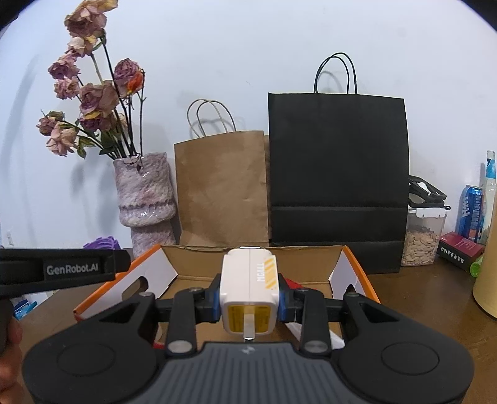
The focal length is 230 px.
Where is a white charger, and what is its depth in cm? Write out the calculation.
Pixel: (249, 288)
Edges: (219, 293), (279, 293)
Apparent size = 279 − 219 = 60 px
Physical size ≈ 2.9 cm
Depth = focal length × physical size / apparent size = 230 × 2.9 / 60 = 11.1 cm
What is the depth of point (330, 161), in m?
0.35
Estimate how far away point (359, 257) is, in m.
0.38
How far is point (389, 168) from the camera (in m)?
0.33
